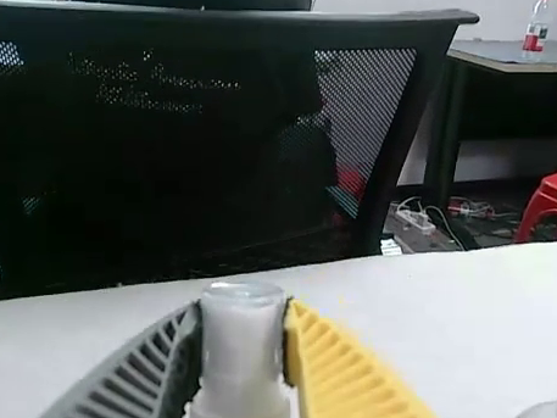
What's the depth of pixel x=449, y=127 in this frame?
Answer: Approximately 2.242 metres.
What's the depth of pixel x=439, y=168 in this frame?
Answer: Approximately 2.316 metres.
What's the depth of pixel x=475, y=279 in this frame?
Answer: Approximately 0.479 metres.
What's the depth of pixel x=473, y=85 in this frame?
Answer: Approximately 2.179 metres.
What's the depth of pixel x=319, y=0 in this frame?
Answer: Approximately 2.102 metres.
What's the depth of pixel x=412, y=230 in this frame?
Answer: Approximately 2.201 metres.
